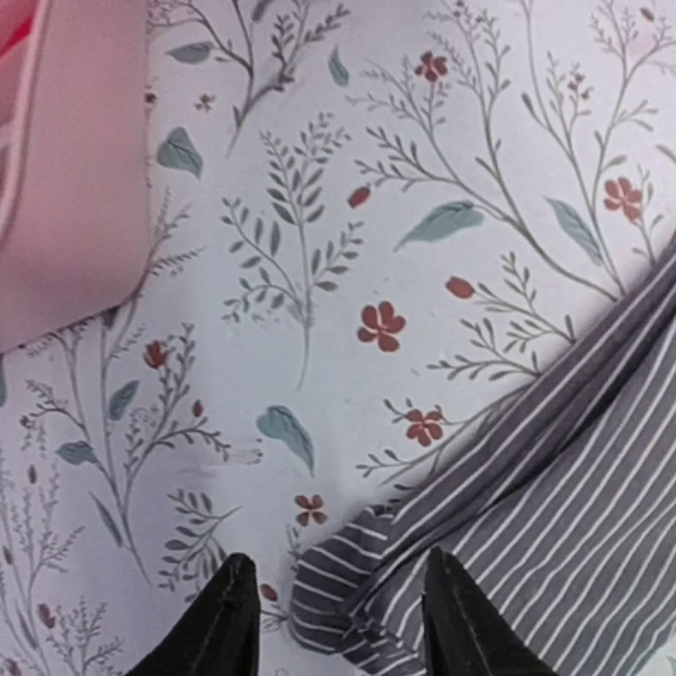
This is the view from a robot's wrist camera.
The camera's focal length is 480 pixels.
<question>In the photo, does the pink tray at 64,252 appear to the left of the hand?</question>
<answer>Yes.</answer>
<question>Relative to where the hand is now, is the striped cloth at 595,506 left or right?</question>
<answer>Right.</answer>
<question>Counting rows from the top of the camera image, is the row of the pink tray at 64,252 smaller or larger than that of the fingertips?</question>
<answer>Smaller.</answer>
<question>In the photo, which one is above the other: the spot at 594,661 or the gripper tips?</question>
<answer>The gripper tips.</answer>
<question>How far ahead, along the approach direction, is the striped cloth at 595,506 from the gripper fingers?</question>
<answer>About 1.0 inches.</answer>
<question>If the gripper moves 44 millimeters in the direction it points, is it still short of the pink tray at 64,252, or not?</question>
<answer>Yes.</answer>
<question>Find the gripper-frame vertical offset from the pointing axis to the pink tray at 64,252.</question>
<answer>Up 2.0 inches.</answer>
